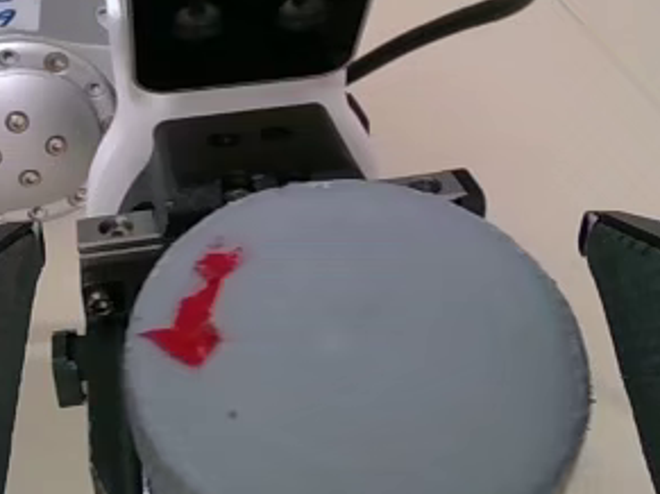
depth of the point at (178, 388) That's 8.2 centimeters.
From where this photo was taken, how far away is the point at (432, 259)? 9.4 centimeters from the camera.
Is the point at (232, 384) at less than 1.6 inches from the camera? no
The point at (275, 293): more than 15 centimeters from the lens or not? no
